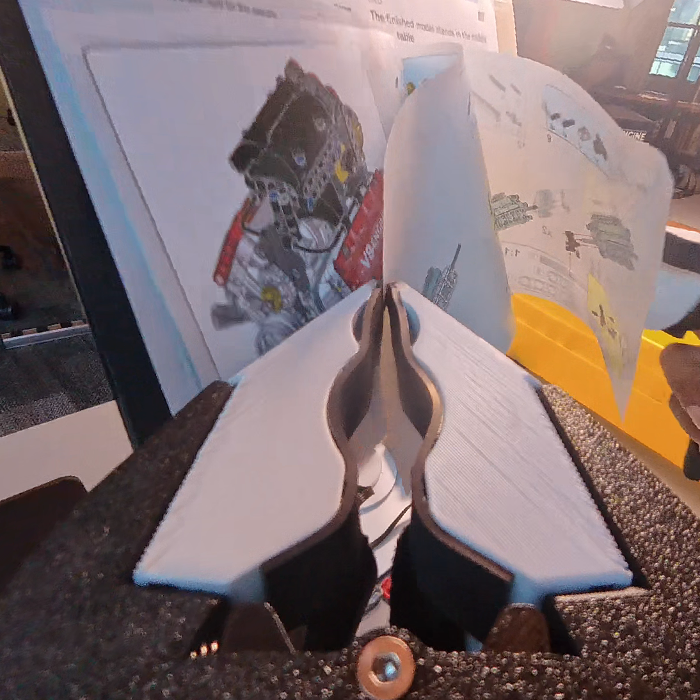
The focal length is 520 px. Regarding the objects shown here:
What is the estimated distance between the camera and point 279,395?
3.76 inches

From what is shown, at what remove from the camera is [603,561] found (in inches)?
2.52

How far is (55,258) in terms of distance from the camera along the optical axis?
84.34 inches

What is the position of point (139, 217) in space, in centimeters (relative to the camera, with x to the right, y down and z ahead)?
(-6.0, -3.9, 15.5)

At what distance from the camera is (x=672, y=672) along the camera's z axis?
53 millimetres

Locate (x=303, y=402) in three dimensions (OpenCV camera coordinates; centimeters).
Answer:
(-0.7, 0.9, 9.3)

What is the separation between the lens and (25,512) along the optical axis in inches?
13.71

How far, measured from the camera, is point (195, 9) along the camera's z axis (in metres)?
0.17

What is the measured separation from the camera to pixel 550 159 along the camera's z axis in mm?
170

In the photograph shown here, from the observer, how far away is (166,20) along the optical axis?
166 mm

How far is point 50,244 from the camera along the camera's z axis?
2245 mm
